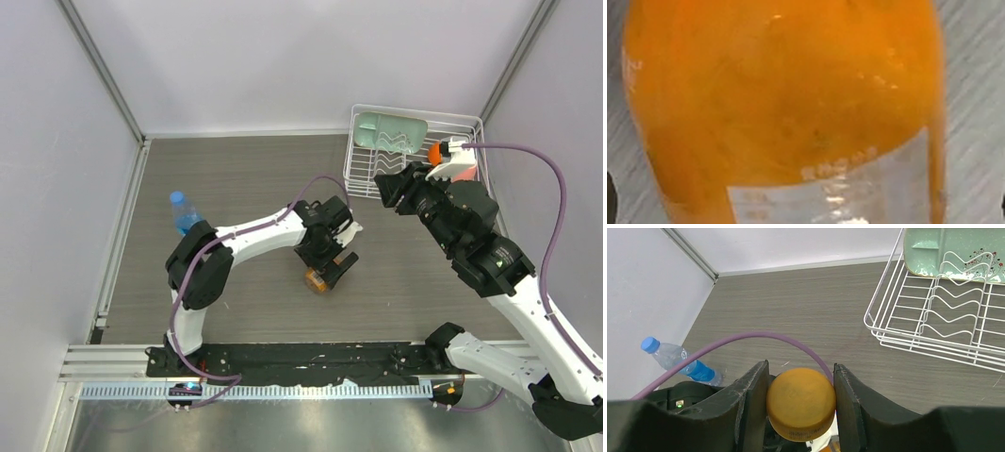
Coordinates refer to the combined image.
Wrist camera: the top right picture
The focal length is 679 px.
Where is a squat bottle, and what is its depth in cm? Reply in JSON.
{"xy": [785, 131], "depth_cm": 11.0}
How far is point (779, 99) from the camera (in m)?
0.107
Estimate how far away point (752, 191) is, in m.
0.116
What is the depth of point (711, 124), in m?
0.111
